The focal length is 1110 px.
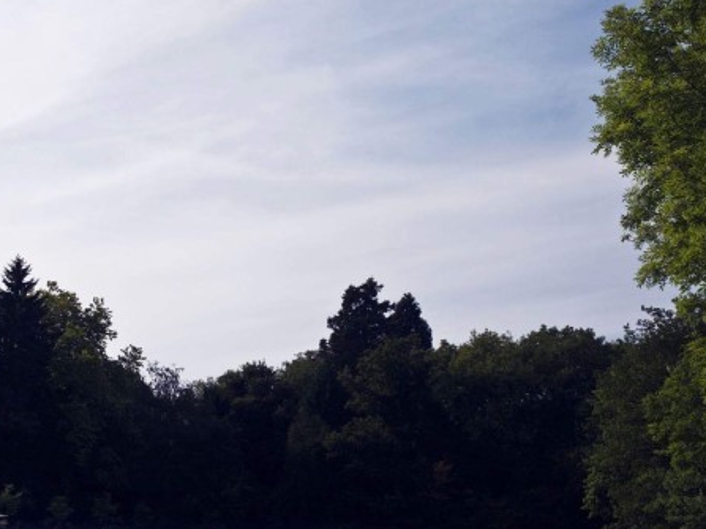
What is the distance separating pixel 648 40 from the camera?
2172 cm

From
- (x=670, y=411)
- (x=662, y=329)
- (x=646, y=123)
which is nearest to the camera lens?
(x=646, y=123)

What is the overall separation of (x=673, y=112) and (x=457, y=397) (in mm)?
59715

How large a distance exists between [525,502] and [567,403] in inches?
315

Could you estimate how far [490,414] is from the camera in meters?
76.9

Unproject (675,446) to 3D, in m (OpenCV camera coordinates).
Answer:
(9.93, 5.63, 34.74)

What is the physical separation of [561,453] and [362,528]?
1418 cm

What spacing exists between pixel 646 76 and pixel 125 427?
62.4 m

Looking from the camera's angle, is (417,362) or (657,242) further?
(417,362)

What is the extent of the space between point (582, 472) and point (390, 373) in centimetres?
1486

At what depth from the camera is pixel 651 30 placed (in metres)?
22.1

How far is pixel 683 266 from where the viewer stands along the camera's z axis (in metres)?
19.8

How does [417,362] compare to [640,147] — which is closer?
[640,147]

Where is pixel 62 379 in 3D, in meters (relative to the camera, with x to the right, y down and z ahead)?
(-20.80, 8.25, 78.01)

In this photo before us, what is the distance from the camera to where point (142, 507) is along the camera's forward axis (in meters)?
73.6

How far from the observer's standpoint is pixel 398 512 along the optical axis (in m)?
74.4

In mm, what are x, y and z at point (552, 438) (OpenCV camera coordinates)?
(13540, 11885, 76220)

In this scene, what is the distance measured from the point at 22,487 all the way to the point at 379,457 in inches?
933

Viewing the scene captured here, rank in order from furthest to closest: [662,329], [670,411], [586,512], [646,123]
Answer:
[586,512]
[662,329]
[670,411]
[646,123]

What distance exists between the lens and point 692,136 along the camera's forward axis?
1986 centimetres

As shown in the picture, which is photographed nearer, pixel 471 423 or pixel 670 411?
pixel 670 411

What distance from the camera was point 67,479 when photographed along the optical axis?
7325 cm

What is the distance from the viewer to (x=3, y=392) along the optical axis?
73.9m
